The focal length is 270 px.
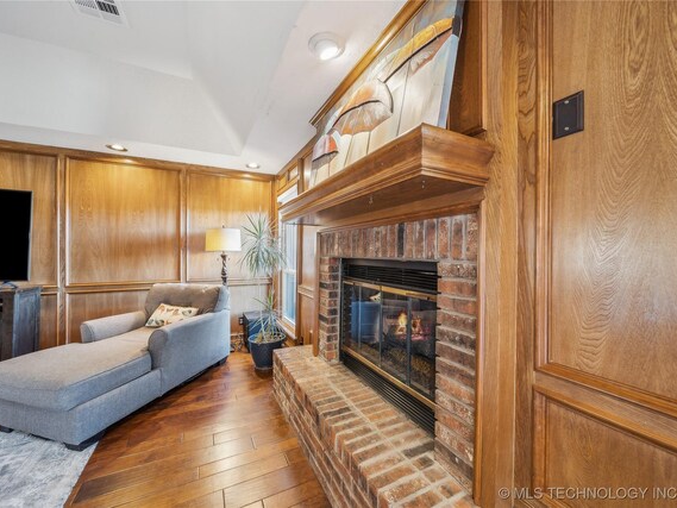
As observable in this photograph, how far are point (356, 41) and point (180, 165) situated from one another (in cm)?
296

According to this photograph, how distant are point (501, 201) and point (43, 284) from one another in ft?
14.1

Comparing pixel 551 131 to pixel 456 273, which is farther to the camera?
pixel 456 273

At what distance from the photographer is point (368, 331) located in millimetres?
1891

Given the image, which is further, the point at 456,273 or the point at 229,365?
the point at 229,365

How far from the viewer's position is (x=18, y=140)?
9.16ft

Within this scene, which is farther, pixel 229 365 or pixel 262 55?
pixel 229 365

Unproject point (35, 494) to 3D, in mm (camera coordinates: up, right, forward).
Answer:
(-1237, -1564, 1393)

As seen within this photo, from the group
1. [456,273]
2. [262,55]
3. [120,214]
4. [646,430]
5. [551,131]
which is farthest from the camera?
[120,214]

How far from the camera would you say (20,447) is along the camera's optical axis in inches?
67.6

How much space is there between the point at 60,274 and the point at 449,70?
4.12 m

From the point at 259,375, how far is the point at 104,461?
1329 mm

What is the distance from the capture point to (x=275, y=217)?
3.97 m

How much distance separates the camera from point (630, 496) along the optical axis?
677 mm

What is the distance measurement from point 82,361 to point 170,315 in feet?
2.91

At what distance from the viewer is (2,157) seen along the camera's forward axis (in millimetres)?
2839

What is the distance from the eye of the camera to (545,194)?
32.9 inches

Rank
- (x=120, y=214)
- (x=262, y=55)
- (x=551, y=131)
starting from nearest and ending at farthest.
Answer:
(x=551, y=131) → (x=262, y=55) → (x=120, y=214)

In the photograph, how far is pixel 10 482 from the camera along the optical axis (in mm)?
1461

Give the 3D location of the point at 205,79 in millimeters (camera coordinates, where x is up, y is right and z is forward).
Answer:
(1568, -1199, 2444)

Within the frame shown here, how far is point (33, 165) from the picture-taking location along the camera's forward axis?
2933 mm

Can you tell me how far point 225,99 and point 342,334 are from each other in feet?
7.45

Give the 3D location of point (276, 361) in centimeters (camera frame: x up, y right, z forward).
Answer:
(-87, -50, 221)
